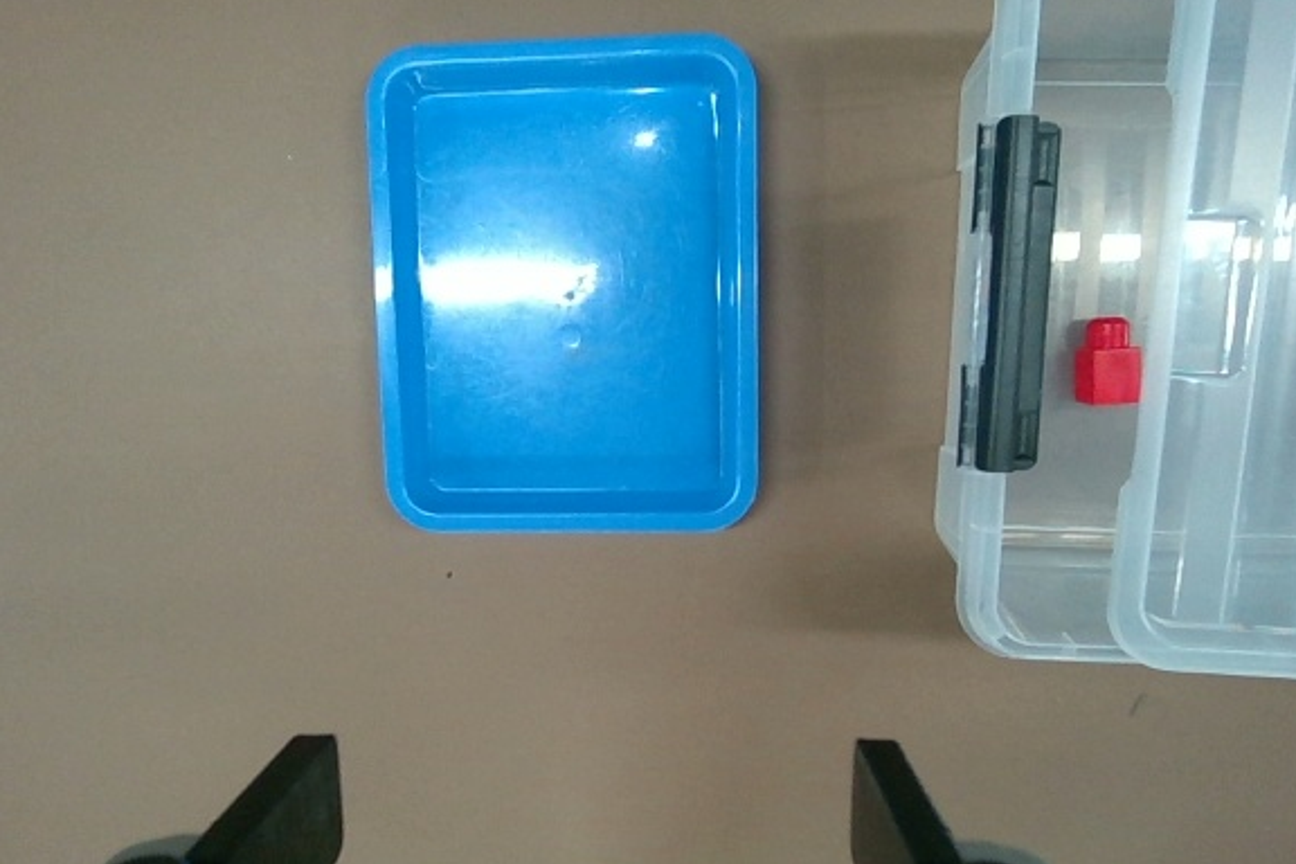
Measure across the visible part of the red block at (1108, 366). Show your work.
Real span ~ 5.8 cm
Endpoints: (1108, 318), (1108, 403)
Span in pixels = 403 - 318 = 85 px
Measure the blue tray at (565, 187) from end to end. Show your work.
Real span ~ 32.8 cm
Endpoints: (560, 40), (565, 528)
Span in pixels = sqrt((565 - 560)**2 + (528 - 40)**2) = 488 px
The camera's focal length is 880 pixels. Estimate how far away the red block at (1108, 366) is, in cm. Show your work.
Distance = focal length * real span / span in pixels = 880 * 5.8 / 85 = 60.0 cm
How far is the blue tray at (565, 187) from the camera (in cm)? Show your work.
Distance = focal length * real span / span in pixels = 880 * 32.8 / 488 = 59.1 cm
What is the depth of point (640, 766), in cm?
67.1
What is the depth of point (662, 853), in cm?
68.1
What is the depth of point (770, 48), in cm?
59.3
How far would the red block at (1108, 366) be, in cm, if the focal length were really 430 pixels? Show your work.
Distance = focal length * real span / span in pixels = 430 * 5.8 / 85 = 29.3 cm
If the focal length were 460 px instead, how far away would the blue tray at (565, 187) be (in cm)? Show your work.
Distance = focal length * real span / span in pixels = 460 * 32.8 / 488 = 30.9 cm
